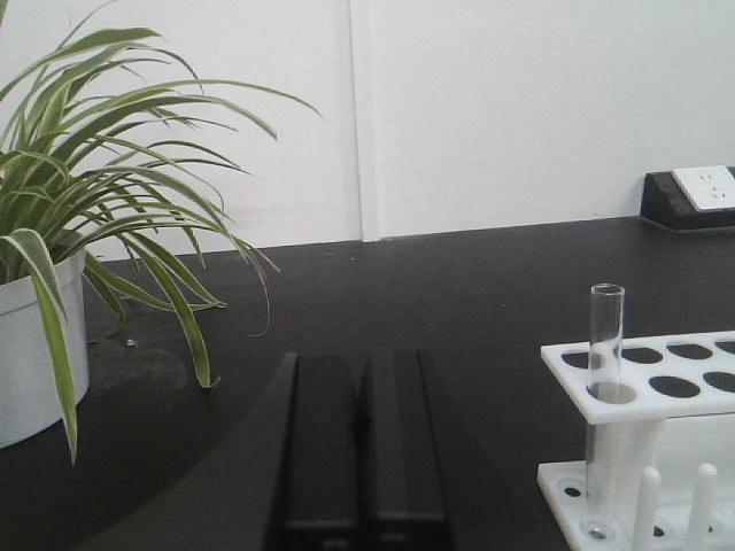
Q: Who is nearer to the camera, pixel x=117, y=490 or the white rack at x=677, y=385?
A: white rack at x=677, y=385
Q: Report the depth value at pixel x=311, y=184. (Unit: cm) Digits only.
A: 83.8
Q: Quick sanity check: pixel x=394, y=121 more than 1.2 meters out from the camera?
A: No.
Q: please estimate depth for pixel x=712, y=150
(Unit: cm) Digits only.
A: 89.0
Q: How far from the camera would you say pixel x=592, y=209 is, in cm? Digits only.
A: 90.0
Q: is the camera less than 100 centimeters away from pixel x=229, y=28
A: Yes.
